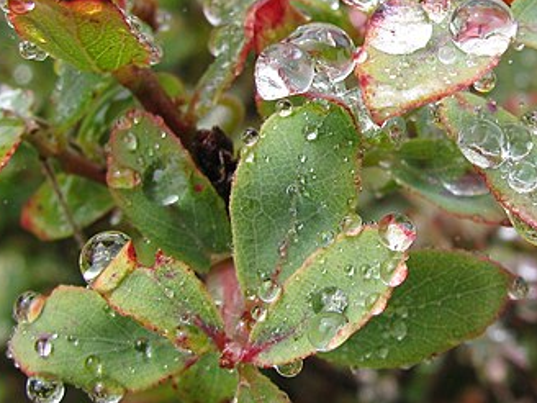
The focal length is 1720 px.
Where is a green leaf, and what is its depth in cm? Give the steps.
Position in the image: (292, 192)
Opposite edges: (246, 295), (333, 104)
Size in the image = sqrt((333 - 246)^2 + (295 - 104)^2) = 210 px
Actual size: about 1.6 cm
Distance from the camera = focal length * actual size / size in the image = 1720 * 1.6 / 210 = 13.1 cm
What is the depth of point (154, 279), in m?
0.128
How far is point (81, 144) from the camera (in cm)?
14.9
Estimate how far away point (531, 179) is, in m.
0.127
